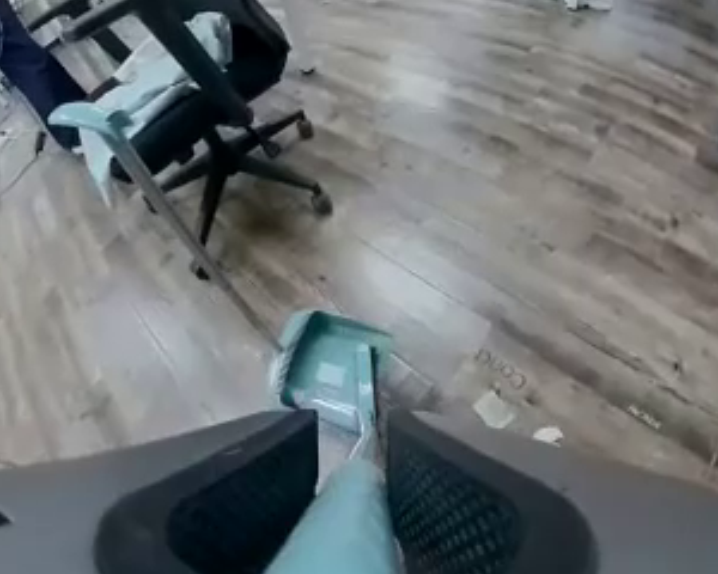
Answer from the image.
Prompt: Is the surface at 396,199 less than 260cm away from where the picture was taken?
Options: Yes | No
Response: Yes

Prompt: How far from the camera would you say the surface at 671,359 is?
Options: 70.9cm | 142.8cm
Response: 70.9cm

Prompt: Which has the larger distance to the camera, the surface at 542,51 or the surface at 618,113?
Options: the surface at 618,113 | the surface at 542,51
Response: the surface at 542,51

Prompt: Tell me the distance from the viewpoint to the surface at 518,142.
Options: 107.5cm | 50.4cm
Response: 107.5cm

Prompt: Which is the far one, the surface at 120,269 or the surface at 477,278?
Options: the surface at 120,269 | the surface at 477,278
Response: the surface at 120,269

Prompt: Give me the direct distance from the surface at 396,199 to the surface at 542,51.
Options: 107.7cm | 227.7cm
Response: 107.7cm

